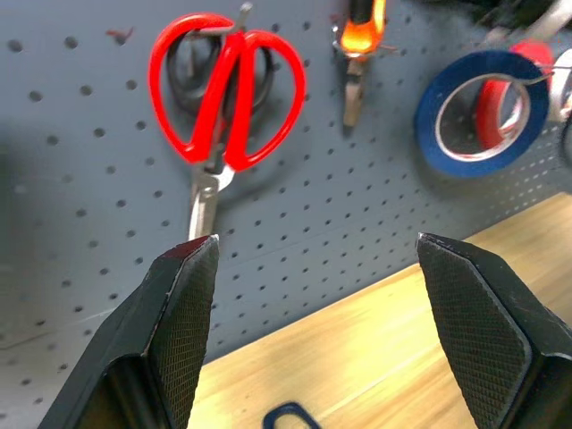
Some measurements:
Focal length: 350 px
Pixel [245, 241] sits 31.4 cm from the camera.
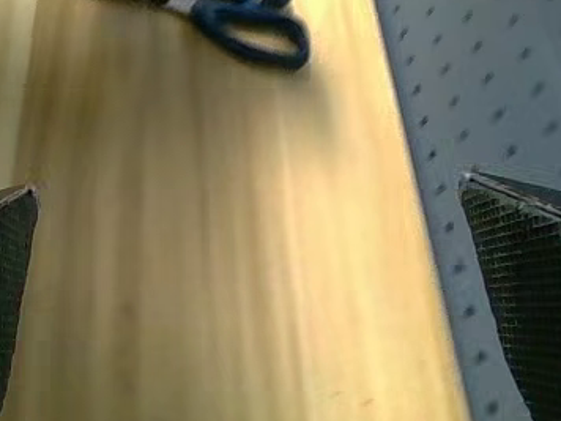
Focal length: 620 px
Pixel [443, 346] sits 34.0 cm from the camera.
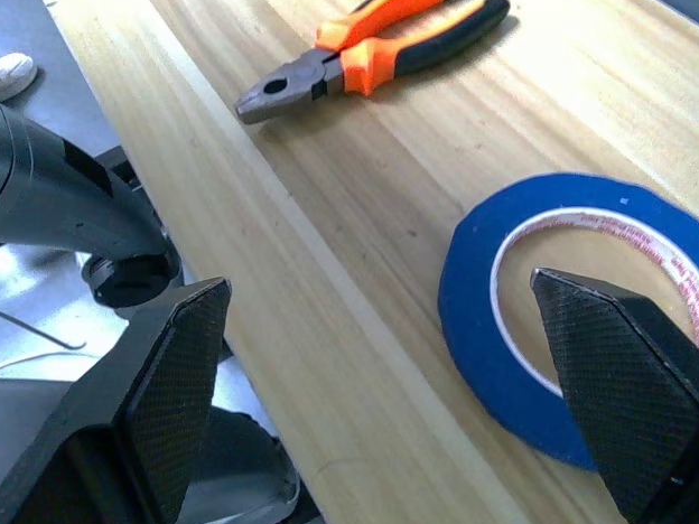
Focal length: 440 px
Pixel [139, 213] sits 44.9 cm from the camera.
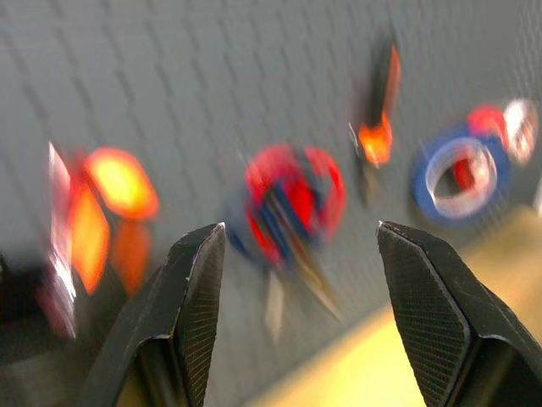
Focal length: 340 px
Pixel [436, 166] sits 41.8 cm from the camera.
